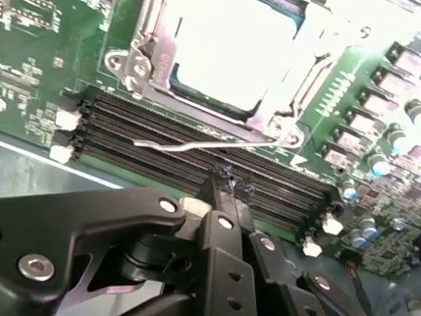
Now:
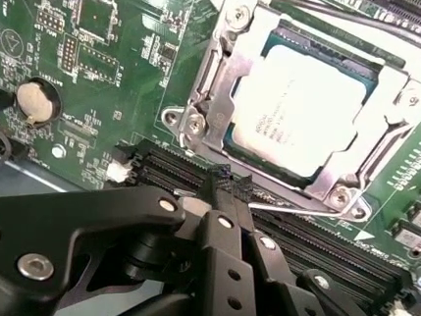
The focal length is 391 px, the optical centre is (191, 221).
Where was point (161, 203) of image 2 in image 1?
moved
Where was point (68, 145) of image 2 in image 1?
[7, 97]
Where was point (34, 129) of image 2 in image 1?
out of view
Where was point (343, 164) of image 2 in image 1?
[279, 96]
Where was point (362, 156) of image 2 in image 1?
[295, 88]
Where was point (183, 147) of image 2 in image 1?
[129, 91]
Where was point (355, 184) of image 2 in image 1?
[290, 114]
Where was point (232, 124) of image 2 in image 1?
[176, 64]
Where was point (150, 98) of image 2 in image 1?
[92, 43]
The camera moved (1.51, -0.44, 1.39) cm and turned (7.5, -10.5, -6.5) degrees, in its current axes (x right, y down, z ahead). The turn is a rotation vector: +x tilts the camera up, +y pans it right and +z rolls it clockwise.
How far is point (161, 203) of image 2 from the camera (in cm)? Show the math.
Match in image 1: it moved, so can't triangulate
Depth ≈ 11.3 cm
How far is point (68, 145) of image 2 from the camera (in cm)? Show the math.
Match in image 1: (7, 97)
Lens distortion: small
With the camera's turn undone = (7, 97) rotated by (-7.5, 10.5, 6.5) degrees = (104, 143)
Shift in x = 104 − 68 = 36 px
Pixels from centre = 104 − 191 = -87 px
Depth = (focal length × move right − pixels from centre × move ahead) ÷ shift = (391 × 1.51 − (-87) × 1.39) ÷ 36 = (590.41 − (-120.93)) ÷ 36 = 711.34 ÷ 36 = 19.8 cm
